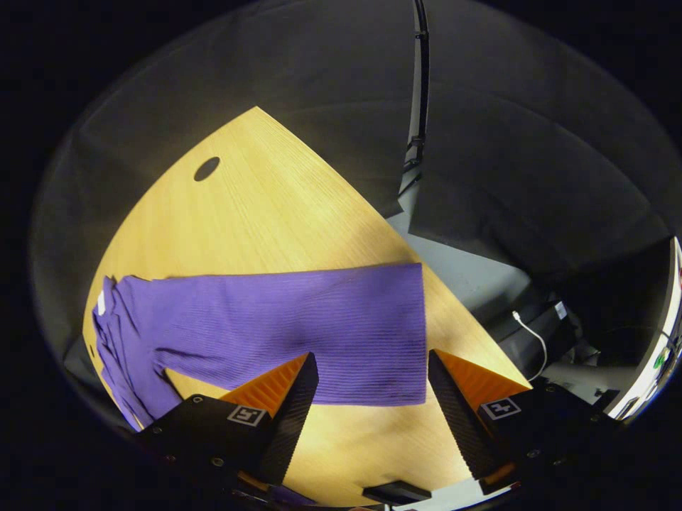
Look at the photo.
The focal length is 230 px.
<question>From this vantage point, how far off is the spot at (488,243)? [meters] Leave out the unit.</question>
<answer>0.751</answer>
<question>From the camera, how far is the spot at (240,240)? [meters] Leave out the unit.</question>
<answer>0.229</answer>
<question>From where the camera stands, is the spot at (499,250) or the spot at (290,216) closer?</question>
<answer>spot at (290,216)</answer>
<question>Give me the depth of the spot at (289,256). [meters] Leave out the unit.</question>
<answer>0.208</answer>
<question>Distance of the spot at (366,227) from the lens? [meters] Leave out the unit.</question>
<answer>0.201</answer>
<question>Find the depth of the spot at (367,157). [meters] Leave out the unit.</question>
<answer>0.616</answer>
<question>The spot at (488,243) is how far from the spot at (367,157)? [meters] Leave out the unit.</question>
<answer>0.578</answer>
